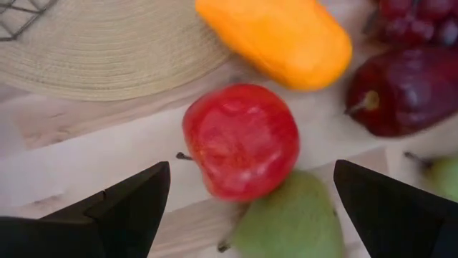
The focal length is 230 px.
Input: How much farther forward along the approach axis is the stem at (183, 157) than the fingertips (millimeters)?
Output: Looking down the gripper's axis, the fingertips are behind the stem at (183, 157) by 88 mm.
Input: Say whether the arm needs to shift left or right to align with the stem at (183, 157).
Output: Relative to my fingers, the stem at (183, 157) is on my left.
Input: How far should you strafe to line up with the red apple (millimeters)?
Output: The left-right offset of the red apple with respect to the end effector is 5 mm left.
Input: Along the approach axis only, how far from the fingertips to the red apple (millimeters)?
Output: Looking down the gripper's axis, the fingertips are behind the red apple by 26 mm.
